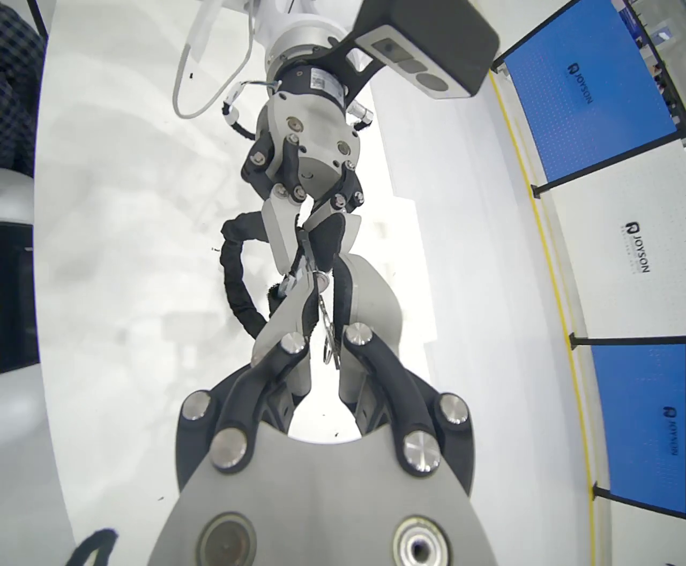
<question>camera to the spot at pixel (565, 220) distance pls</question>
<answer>~92.9 inches.</answer>
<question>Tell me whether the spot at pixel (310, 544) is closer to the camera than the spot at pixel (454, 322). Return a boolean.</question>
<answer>True</answer>
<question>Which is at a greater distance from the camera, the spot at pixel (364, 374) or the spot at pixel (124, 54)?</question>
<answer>The spot at pixel (124, 54).</answer>
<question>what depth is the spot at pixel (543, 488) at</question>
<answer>~65.0 inches.</answer>
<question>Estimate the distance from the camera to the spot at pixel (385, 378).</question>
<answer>~2.9 inches.</answer>
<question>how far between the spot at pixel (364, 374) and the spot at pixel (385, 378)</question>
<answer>~0.3 inches.</answer>
